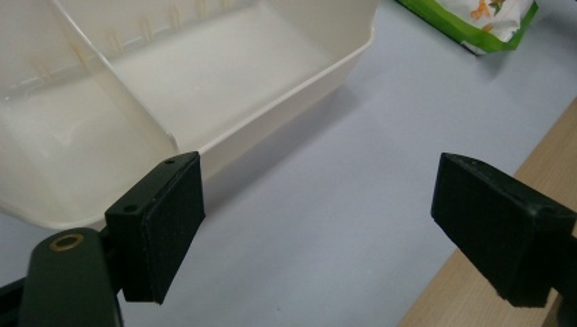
- camera to the point at (389, 269) distance pls
Tell me briefly.
- 183 mm, roughly.
- Estimate the camera's range to the tray at pixel (204, 87). Tell me briefly.
- 221 mm.
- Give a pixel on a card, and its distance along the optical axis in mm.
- There isn't a card in this view.
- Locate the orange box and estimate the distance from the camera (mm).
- There isn't an orange box in this view.
- Which is farther from the spot the photo was taken from, the point at (237, 176) or the point at (451, 162)? Answer in a sentence.
- I'd go with the point at (237, 176).
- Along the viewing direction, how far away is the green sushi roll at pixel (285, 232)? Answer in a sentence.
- I don't see any green sushi roll in this image.
